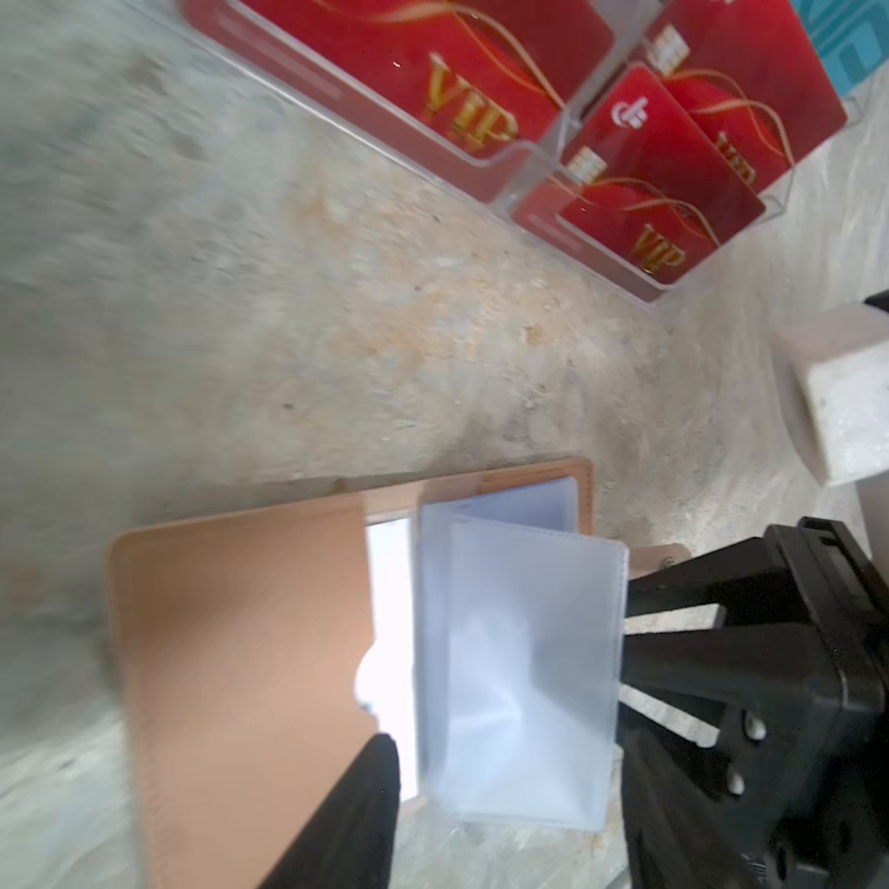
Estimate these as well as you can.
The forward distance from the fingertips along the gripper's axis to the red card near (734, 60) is 0.120 m.
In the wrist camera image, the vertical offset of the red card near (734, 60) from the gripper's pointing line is 0.124 m up.
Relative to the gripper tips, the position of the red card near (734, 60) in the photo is higher.
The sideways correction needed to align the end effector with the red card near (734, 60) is 0.069 m right.
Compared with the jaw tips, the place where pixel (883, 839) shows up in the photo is lower.
